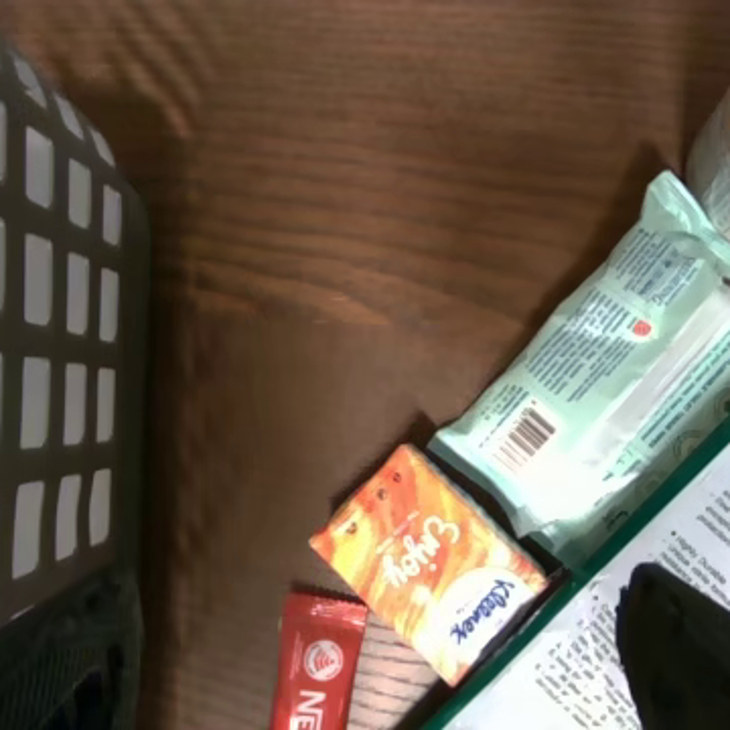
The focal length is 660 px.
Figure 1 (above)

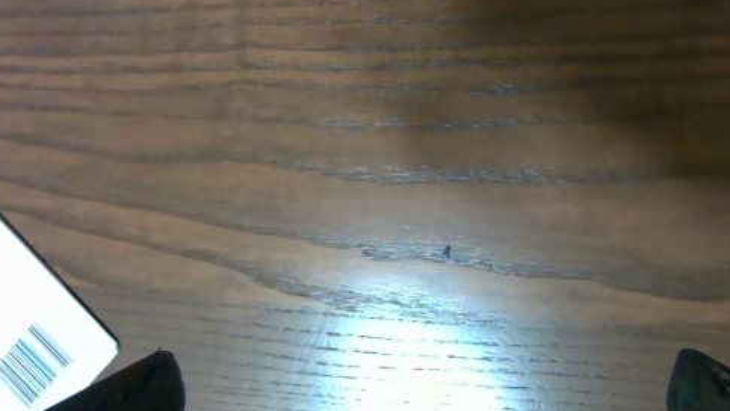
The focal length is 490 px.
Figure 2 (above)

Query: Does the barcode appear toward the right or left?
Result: Left
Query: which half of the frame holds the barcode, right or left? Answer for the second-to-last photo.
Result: Right
